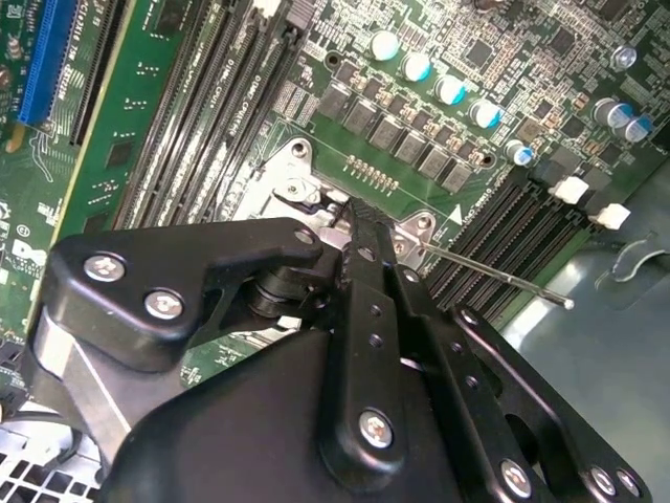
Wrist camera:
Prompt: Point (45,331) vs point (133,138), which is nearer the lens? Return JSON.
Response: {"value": "point (45,331)"}

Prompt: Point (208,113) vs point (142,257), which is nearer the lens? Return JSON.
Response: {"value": "point (142,257)"}

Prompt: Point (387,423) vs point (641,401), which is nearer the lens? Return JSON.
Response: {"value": "point (387,423)"}

